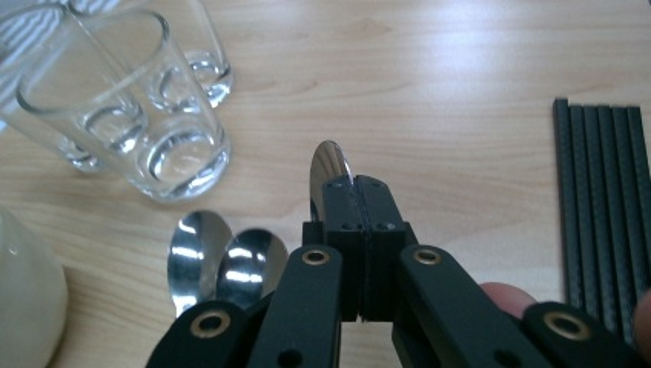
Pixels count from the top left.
Would the point at x=277, y=276 be more than 26 centimeters from the camera in this shot? Yes or no? No.
Is the point at x=306, y=321 farther from the camera than the point at x=22, y=258, or is it the other way around? The point at x=22, y=258.
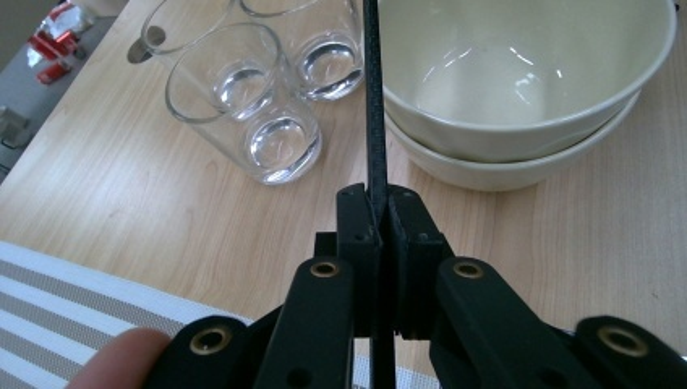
Would the thin black stick at pixel x=371, y=98 be more than 20 centimeters from the camera in this shot? Yes or no? No.
Is the point at x=660, y=117 farther from the camera than the point at x=122, y=302, or is it the other way around? The point at x=122, y=302.
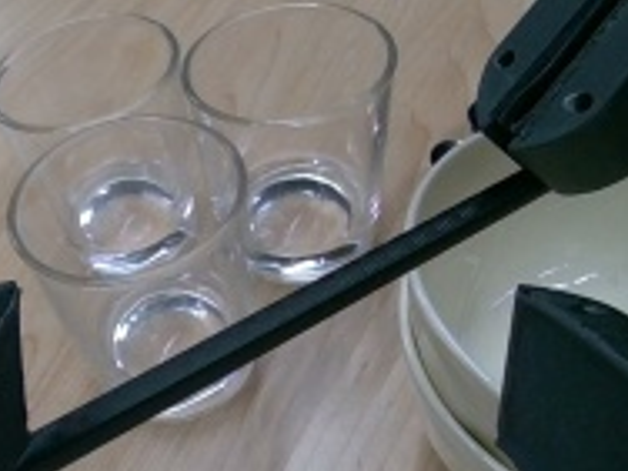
Would the thin black stick at pixel x=278, y=325 be more than 20 centimeters from the camera in this shot? Yes or no? No.
Is the point at x=465, y=325 farther from the camera than the point at x=499, y=469, or is it the other way around? The point at x=465, y=325.
